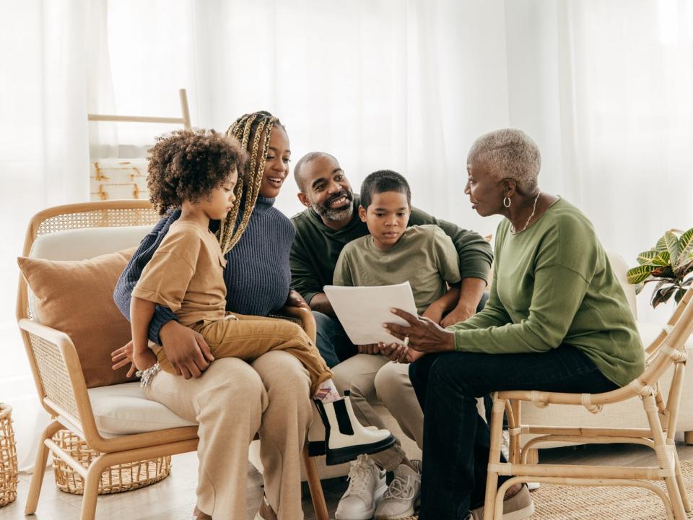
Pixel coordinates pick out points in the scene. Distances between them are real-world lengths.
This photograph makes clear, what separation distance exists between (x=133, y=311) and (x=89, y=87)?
1.45m

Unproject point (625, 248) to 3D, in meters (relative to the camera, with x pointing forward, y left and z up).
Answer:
(3.43, -1.34, 0.05)

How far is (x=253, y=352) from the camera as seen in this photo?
5.31 feet

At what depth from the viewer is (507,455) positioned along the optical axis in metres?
2.22

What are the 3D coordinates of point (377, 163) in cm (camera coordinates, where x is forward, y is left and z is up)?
(343, -15, 46)

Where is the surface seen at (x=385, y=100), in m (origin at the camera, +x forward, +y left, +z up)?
(3.42, -0.19, 0.77)

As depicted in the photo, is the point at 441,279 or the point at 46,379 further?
the point at 441,279

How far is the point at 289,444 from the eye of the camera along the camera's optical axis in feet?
5.03

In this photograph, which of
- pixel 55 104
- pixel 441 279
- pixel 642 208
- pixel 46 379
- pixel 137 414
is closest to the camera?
pixel 137 414

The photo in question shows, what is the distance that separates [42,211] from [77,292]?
35 centimetres

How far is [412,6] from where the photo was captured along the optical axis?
3529mm

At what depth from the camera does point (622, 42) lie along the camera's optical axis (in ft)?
11.0

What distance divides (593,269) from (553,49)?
256 centimetres

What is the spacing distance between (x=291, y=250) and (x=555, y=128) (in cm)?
203

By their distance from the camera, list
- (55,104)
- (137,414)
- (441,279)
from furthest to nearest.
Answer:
(55,104)
(441,279)
(137,414)

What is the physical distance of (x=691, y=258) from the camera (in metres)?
2.17

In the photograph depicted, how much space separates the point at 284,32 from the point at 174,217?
5.59 feet

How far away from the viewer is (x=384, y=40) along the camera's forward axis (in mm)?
3418

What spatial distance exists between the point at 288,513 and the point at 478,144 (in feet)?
2.97

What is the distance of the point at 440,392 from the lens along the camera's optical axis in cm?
151

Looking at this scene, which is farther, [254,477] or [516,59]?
[516,59]

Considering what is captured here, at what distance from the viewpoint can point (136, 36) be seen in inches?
108
